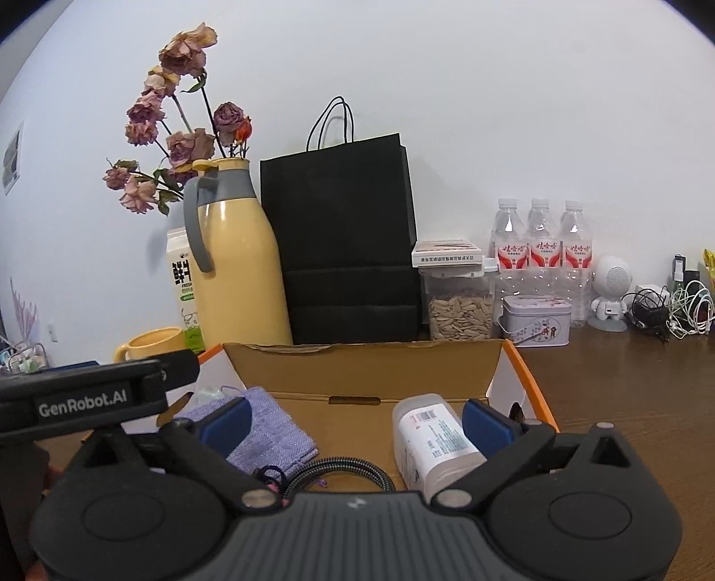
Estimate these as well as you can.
- The point at (431,183) is how far from the camera (inches)?
- 21.7 inches
- Work out how much farther the point at (385,156) lies from the camera than the box at (358,367) does. Report lengths in inches.
- 3.6 inches
- which is deeper the pouch at (273,434) or the tin at (536,320)
- The tin
- Depth of the seed jar at (460,309) from the viewer (inches)?
- 18.6 inches
- Would you say the white bottle at (429,443) or the white figurine at (610,291) is farther from the camera?
- The white figurine
- Okay, how far behind the point at (532,369) does the point at (193,329) sit (inches)?
- 6.6 inches
- Verify: the point at (321,95) has smaller depth from the camera than the point at (459,275).
- No
- What distance is there between the seed jar at (460,309) and the box at (358,367) (inches)?
- 8.0 inches
